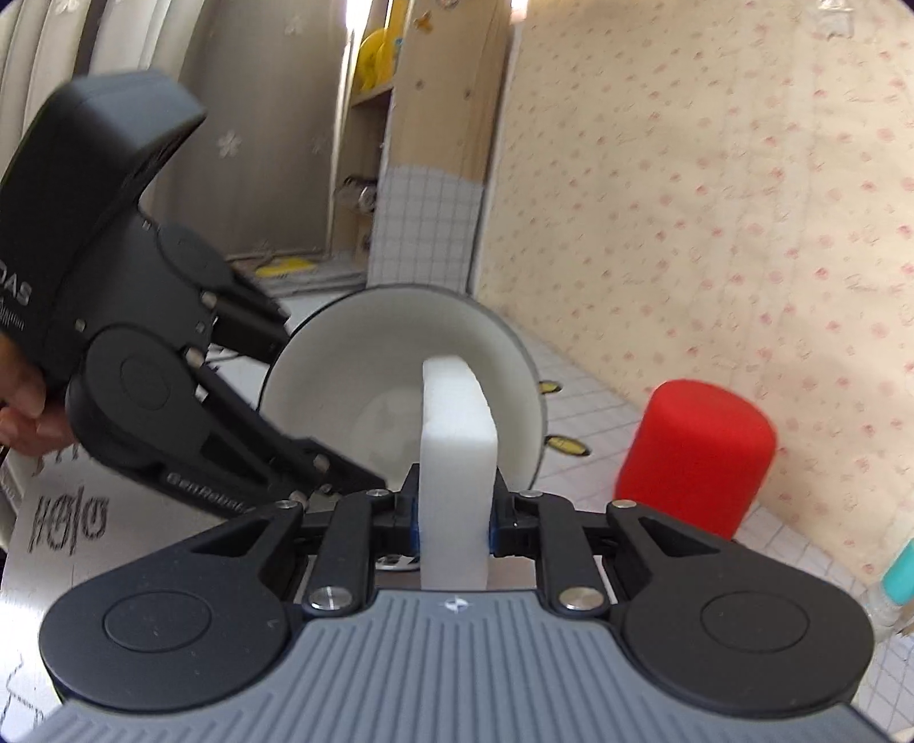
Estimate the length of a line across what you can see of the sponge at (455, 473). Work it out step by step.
Actual size ≈ 1.7 cm
Endpoints: (420, 472), (494, 475)
Apparent size = √((494 - 420)² + (475 - 472)²) = 74 px
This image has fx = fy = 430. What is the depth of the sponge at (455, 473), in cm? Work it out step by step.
Distance = focal length · actual size / apparent size = 430 · 1.7 / 74 = 9.9 cm
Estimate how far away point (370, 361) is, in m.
0.183
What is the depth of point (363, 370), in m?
0.183
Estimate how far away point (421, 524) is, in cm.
9.5
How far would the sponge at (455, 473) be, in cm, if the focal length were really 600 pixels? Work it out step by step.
Distance = focal length · actual size / apparent size = 600 · 1.7 / 74 = 13.8 cm
